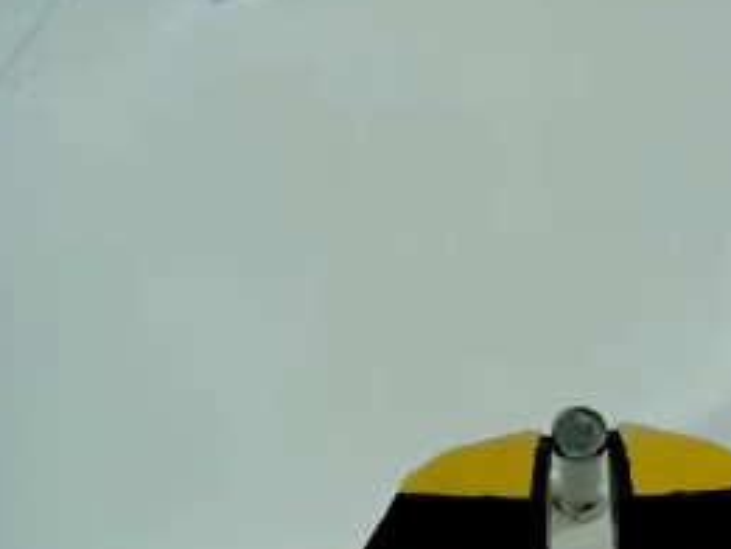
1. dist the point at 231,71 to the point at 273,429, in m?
0.214
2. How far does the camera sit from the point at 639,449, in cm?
9.2
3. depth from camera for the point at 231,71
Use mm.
325
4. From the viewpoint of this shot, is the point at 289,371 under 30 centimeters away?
yes
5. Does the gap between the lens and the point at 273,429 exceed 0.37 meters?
no
